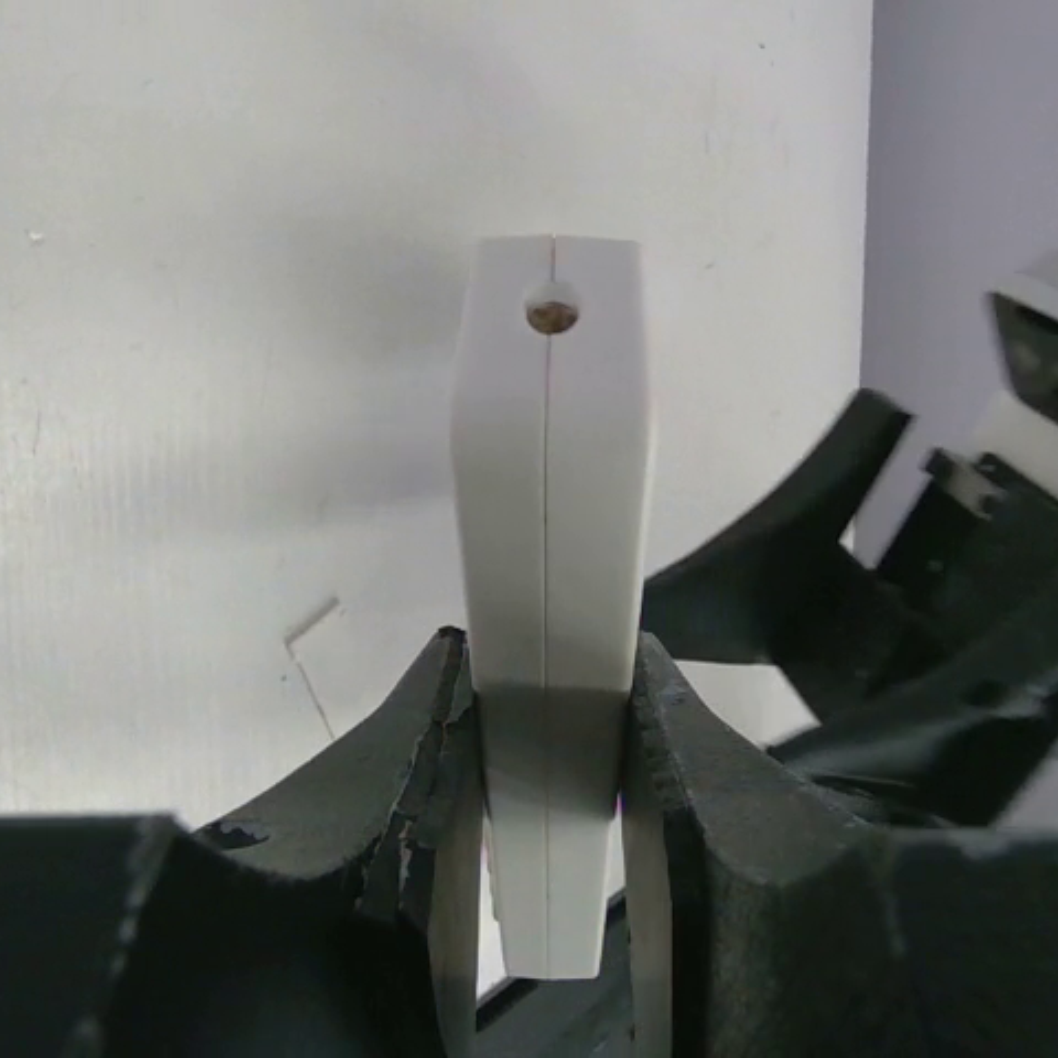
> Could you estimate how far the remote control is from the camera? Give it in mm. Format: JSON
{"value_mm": 92}
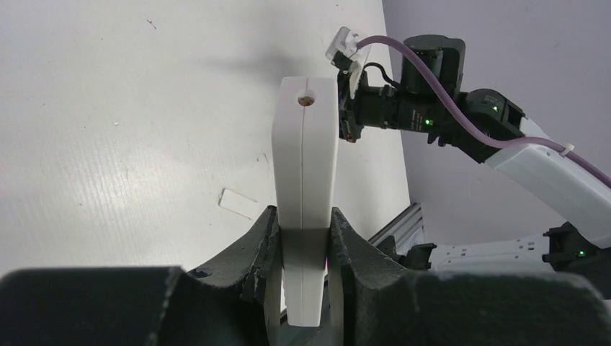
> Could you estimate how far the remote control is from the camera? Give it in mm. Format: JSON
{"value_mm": 89}
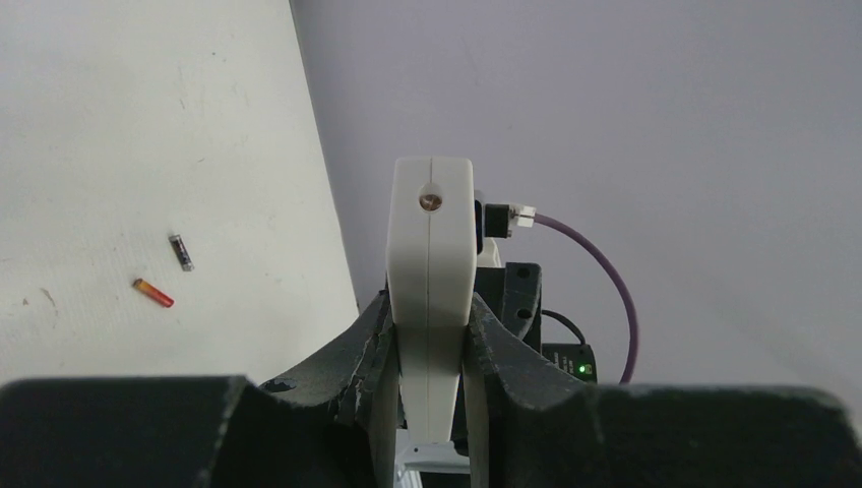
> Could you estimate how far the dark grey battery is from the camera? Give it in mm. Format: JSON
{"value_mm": 490}
